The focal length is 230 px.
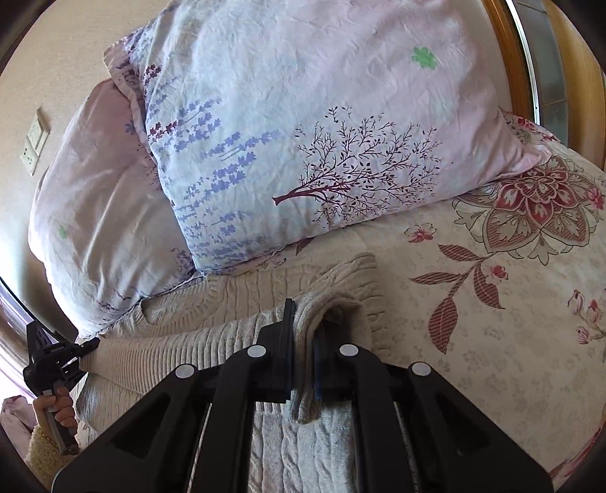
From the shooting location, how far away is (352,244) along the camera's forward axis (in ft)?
0.697

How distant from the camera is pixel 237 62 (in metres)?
0.155

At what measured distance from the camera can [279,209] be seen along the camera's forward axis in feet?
0.652

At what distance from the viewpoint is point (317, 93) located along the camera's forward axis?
0.151 m

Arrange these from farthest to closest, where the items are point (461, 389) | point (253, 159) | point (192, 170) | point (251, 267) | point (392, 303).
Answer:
point (251, 267)
point (192, 170)
point (253, 159)
point (392, 303)
point (461, 389)

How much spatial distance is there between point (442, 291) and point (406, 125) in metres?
0.123

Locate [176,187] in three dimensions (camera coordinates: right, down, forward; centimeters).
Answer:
(-13.8, -6.4, 22.3)

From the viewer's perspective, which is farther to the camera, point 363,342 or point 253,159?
point 253,159

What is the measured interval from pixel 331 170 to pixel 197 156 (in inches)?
5.08

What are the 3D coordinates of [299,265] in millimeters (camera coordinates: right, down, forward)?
(-3, 18, 217)

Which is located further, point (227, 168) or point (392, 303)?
point (227, 168)

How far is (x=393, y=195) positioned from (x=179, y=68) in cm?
25.6

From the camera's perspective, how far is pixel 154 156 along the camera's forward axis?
223 millimetres

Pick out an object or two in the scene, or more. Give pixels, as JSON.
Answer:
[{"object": "floral bedspread", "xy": [511, 303]}]

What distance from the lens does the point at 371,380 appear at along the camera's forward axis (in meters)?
0.063

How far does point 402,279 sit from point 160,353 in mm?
220

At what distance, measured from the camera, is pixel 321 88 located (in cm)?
14.8

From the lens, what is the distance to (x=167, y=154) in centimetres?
20.9
